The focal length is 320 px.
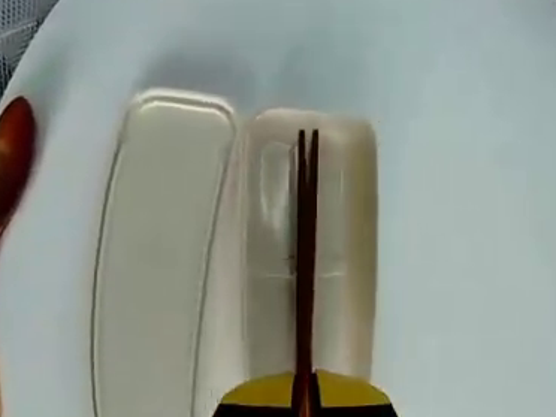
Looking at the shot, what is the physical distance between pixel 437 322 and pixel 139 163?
16.1 cm

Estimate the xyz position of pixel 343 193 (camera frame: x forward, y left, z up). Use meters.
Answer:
(0.136, -0.028, 0.007)

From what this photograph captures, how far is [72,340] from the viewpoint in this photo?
117mm

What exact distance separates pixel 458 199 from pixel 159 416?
0.606ft

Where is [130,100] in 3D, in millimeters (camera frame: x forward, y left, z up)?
(133, 70, 52)

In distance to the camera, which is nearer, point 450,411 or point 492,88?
point 450,411

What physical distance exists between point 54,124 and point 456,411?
10.63 inches

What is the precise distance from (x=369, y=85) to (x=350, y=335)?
0.12 meters

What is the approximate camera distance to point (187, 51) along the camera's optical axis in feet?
0.45

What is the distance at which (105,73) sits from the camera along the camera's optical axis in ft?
0.43

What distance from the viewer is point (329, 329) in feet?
0.42

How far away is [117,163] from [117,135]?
1.4 cm

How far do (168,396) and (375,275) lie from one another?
0.358 feet

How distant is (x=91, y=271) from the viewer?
0.12 m

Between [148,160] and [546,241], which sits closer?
[148,160]

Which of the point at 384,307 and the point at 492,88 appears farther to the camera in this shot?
the point at 492,88

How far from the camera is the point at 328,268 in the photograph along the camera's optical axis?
13.3 cm

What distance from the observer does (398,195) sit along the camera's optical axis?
0.14 meters

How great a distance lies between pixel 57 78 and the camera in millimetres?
129

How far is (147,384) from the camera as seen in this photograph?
11.9 cm

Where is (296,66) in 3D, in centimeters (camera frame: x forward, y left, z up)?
(14.4, -0.8, 7.0)
